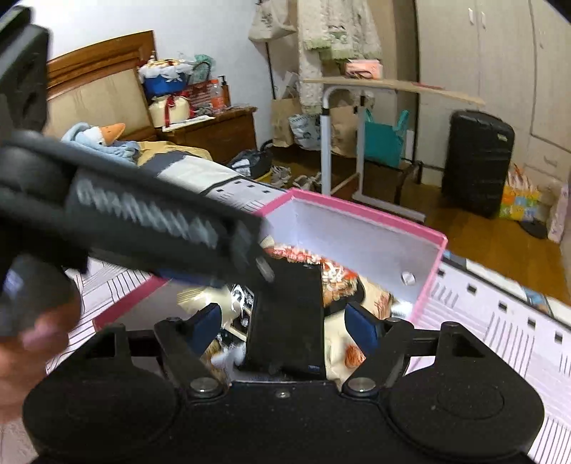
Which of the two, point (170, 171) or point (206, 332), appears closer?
point (206, 332)

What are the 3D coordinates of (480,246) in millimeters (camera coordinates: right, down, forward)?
(902, 0, 978)

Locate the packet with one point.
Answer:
[289,314]

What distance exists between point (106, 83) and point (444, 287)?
51.65 inches

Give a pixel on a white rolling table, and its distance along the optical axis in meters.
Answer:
(360, 150), 1.117 meters

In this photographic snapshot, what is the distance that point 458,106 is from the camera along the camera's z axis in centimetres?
104.8

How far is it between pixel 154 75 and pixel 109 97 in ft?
0.716

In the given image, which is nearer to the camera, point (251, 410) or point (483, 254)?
point (251, 410)

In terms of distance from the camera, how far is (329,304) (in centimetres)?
21.4

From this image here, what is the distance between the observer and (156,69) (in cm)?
85.0

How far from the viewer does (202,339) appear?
0.103 m

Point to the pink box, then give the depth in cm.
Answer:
[357, 211], 28.9 cm

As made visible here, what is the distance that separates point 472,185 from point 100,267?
1514 mm

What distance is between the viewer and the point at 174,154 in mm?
846

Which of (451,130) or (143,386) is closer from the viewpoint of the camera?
(143,386)

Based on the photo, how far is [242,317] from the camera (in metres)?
0.209

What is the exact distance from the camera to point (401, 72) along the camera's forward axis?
119.7 cm

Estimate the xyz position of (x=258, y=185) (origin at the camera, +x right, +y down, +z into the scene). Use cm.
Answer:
(-5.7, -14.3, 61.2)

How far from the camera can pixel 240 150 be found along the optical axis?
1.192m

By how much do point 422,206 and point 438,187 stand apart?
305 millimetres
